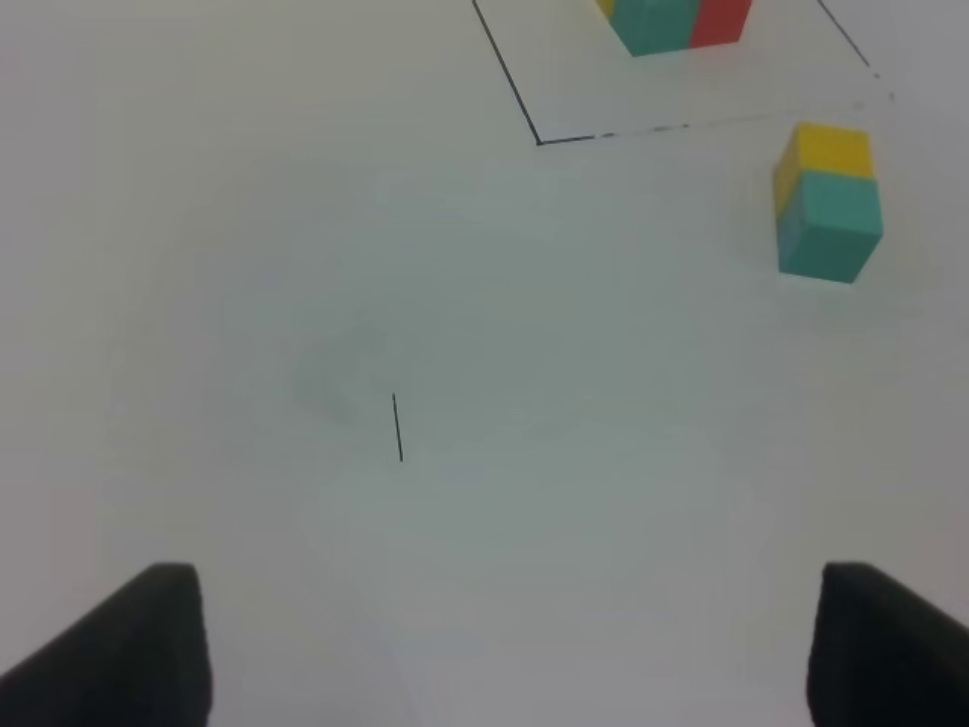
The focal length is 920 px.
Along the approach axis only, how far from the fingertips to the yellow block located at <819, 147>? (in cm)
Close to 39.8 cm.

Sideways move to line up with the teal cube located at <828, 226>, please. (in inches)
That's 6.6 in to the right.

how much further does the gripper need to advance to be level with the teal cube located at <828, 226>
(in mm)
351 mm or so.

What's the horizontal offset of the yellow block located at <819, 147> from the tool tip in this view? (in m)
Approximately 0.174 m to the right.

